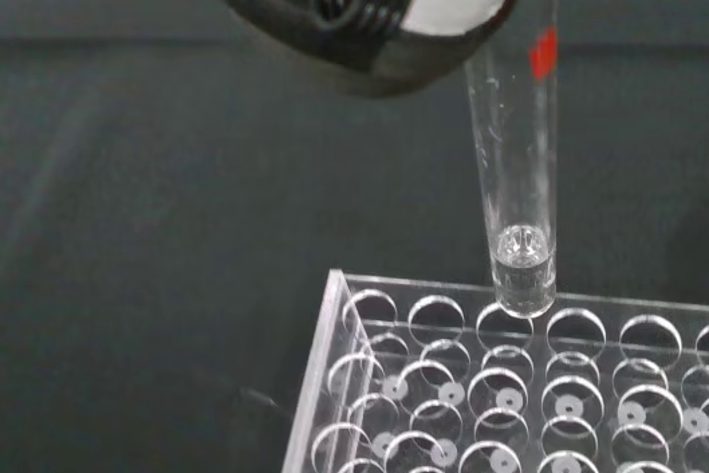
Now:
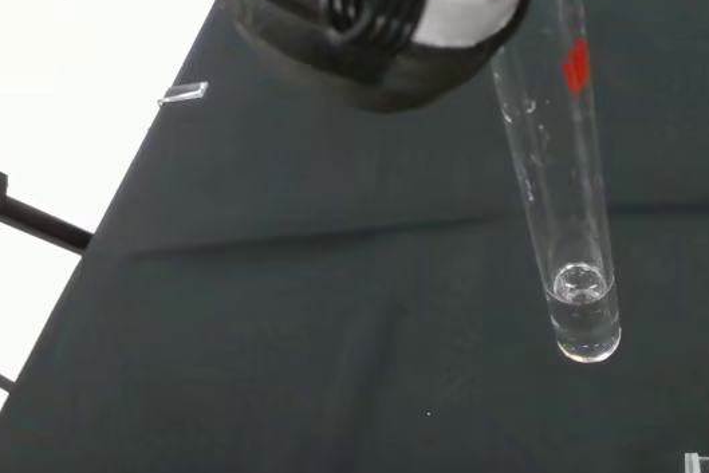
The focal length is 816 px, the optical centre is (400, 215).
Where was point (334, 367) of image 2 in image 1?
[30, 184]
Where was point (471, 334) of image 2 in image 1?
[184, 160]
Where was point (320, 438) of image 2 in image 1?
[1, 255]
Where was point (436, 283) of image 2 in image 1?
[159, 106]
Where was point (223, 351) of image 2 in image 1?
out of view
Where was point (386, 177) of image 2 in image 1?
out of view
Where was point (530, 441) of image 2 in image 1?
[220, 268]
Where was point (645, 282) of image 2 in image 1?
[368, 122]
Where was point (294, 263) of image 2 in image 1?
[8, 72]
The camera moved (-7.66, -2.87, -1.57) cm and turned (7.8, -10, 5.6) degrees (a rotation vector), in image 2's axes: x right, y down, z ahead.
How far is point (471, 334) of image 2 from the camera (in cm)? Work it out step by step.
Same point in image 1: (184, 160)
Lens distortion: small
Corrected for the turn = (184, 160) rotated by (-7.8, 10, -5.6) degrees = (332, 285)
Disparity in x = 332 − 471 = -139 px
Pixels from centre = 332 − 400 = -68 px
Depth = (focal length × move right − pixels from centre × move ahead) ÷ disparity = (816 × (-7.66) − (-68) × (-1.57)) ÷ (-139) = (-6250.56 − 106.76) ÷ (-139) = -6357.32 ÷ (-139) = 45.7 cm
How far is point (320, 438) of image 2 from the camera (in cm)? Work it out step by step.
Same point in image 1: (1, 255)
Lens distortion: small
Corrected for the turn = (1, 255) rotated by (-7.8, 10, -5.6) degrees = (170, 392)
Disparity in x = 170 − 320 = -150 px
Pixels from centre = 170 − 400 = -230 px
Depth = (focal length × move right − pixels from centre × move ahead) ÷ disparity = (816 × (-7.66) − (-230) × (-1.57)) ÷ (-150) = (-6250.56 − 361.1) ÷ (-150) = -6611.66 ÷ (-150) = 44.1 cm
